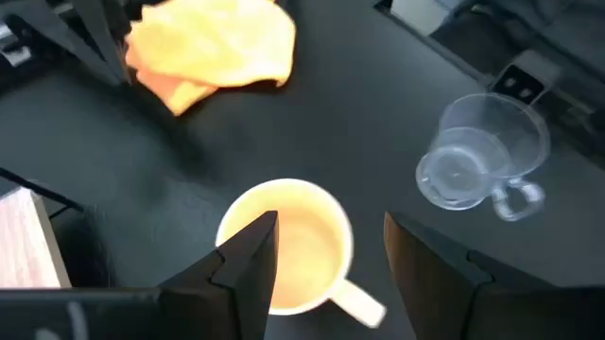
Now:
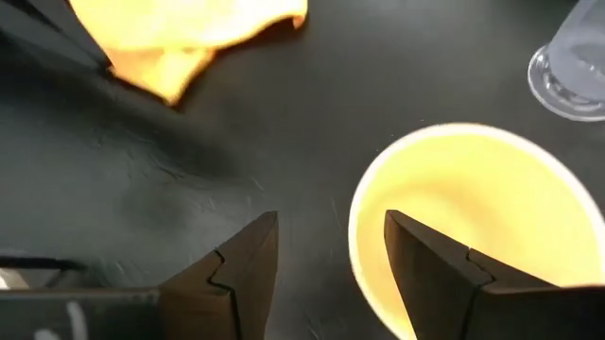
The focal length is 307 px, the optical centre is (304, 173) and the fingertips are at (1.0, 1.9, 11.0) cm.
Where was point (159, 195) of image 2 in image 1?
[150, 177]
